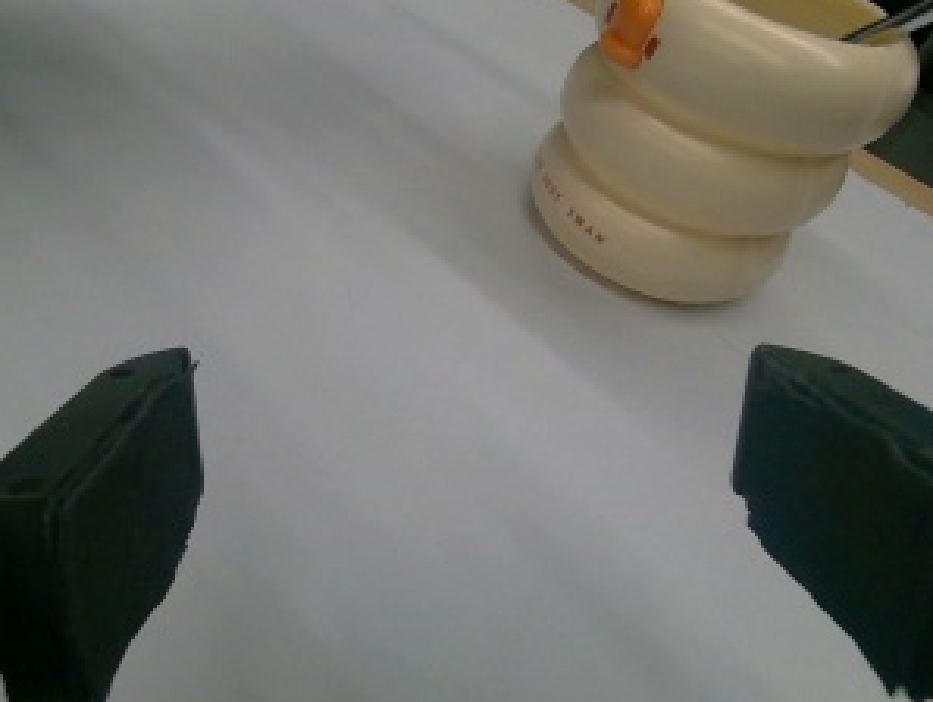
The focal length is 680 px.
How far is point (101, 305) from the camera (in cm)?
19.7
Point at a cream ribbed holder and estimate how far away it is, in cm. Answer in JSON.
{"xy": [724, 101], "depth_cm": 19.6}
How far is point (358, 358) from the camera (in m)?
0.206
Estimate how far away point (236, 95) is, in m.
0.289
